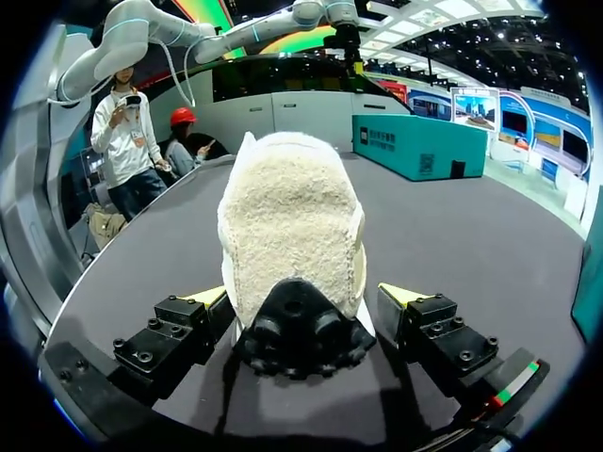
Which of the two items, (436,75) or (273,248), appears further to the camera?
(436,75)

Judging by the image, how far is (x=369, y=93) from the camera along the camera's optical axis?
232.7 centimetres

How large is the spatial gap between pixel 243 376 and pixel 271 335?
71 mm

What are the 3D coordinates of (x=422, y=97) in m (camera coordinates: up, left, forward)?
(3.306, -3.220, 4.114)

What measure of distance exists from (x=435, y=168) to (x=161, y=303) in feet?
1.599

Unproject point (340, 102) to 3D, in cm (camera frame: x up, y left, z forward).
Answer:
(151.4, -45.4, 230.7)

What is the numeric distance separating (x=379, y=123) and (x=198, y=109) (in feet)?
8.082

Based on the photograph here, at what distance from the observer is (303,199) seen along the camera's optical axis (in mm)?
63

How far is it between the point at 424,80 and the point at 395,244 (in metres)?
6.852

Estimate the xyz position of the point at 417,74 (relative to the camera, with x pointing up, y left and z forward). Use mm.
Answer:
(4286, -3369, 4185)

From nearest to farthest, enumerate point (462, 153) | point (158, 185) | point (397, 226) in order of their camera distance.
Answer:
1. point (397, 226)
2. point (462, 153)
3. point (158, 185)

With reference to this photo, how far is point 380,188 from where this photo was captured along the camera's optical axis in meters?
0.349

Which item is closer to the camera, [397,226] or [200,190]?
[397,226]

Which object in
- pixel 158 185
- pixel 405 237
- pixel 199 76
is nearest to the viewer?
pixel 405 237

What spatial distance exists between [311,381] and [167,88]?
3216 millimetres

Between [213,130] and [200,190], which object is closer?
[200,190]

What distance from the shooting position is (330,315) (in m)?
0.061

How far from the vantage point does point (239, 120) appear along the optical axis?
2177 mm

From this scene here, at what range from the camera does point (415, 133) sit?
0.334m

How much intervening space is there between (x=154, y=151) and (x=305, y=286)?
1.504 m

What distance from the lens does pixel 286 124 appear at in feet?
7.601

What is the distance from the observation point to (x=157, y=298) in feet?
0.476

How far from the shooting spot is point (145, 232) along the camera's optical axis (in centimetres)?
27.2
